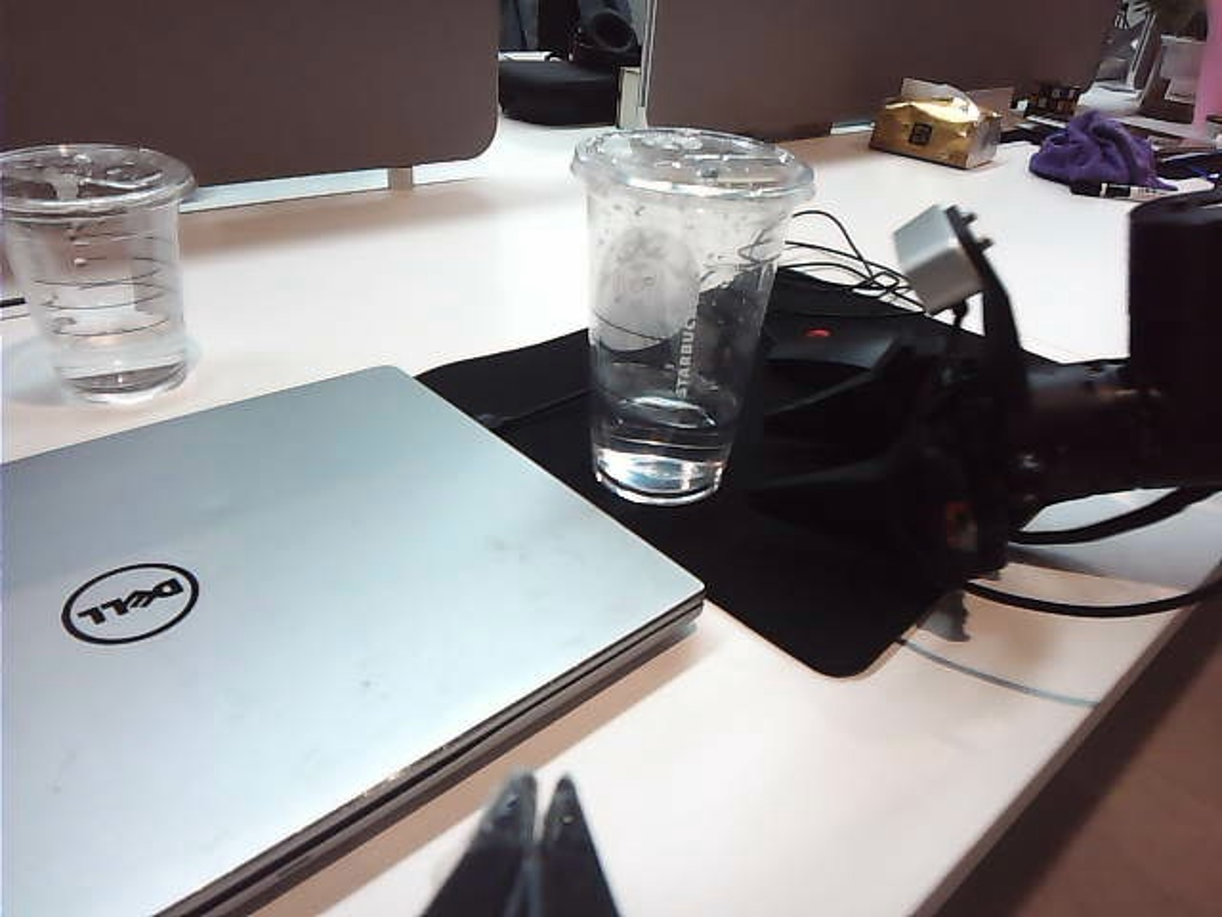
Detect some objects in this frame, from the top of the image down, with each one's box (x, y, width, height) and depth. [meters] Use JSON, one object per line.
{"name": "black headphones", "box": [569, 0, 73, 69], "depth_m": 1.234}
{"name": "black case", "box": [498, 59, 121, 67], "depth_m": 1.115}
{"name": "gold tissue box", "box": [871, 97, 131, 71], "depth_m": 1.106}
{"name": "purple cloth", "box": [1029, 111, 145, 78], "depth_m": 1.057}
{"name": "clear plastic cup", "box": [573, 128, 240, 376], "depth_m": 0.308}
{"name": "clear plastic cup", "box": [0, 145, 195, 258], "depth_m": 0.389}
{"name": "black mouse pad", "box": [420, 279, 525, 397], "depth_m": 0.347}
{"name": "silver laptop", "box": [2, 369, 701, 548], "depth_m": 0.279}

